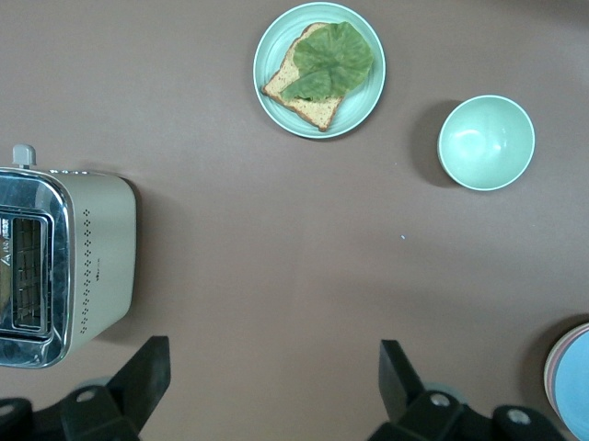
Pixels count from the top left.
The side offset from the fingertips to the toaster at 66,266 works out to 0.271 m to the left.
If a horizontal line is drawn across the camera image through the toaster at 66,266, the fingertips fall below it.
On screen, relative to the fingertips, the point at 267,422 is lower.
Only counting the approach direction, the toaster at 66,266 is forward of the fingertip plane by 0.266 m.
